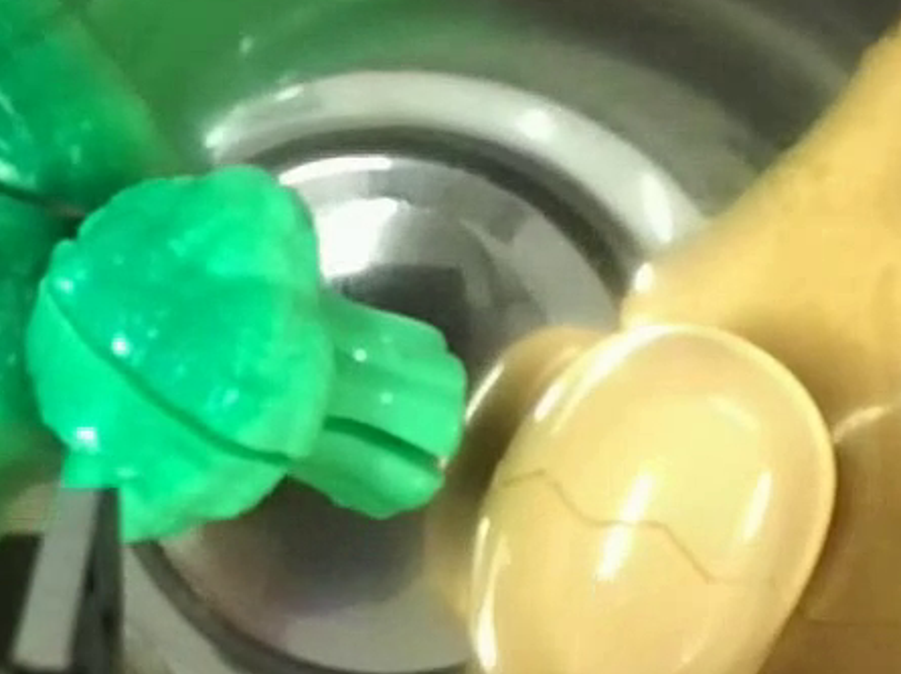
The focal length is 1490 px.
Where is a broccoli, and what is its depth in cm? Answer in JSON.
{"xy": [183, 337], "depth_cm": 18.6}
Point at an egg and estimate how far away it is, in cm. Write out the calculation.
Pixel: (654, 547)
Opposite edges: (503, 459), (784, 625)
Span in pixels = sqrt((784 - 503)^2 + (625 - 459)^2) = 326 px
Physical span: about 4.2 cm
Depth = focal length * physical span / span in pixels = 1490 * 4.2 / 326 = 19.2 cm
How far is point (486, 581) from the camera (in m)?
0.204
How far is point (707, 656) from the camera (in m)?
0.193
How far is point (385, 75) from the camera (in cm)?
22.3
